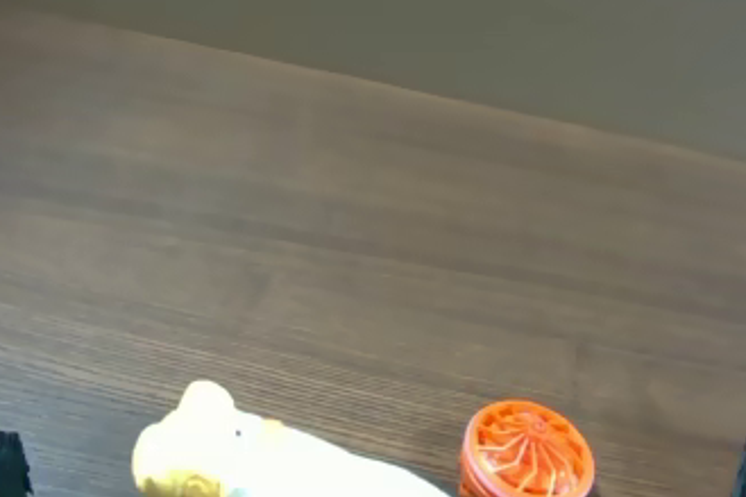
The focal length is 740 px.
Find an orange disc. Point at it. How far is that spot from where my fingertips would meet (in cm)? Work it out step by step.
Where the fingertips would meet: at (378, 468), depth: about 9.5 cm
Orange disc: at (527, 464), depth: about 28.4 cm
Forward = object depth - fingertip depth = 28.4 - 9.5 = 18.9 cm
Right of the fingertips: about 5.6 cm
Down from the fingertips: about 6.5 cm
Total distance = sqrt(forward^2 + right^2 + down^2) = sqrt(18.9^2 + 5.6^2 + 6.5^2) = 20.8 cm
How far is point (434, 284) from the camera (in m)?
0.41
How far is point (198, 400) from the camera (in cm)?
25.9
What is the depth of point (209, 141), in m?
0.50
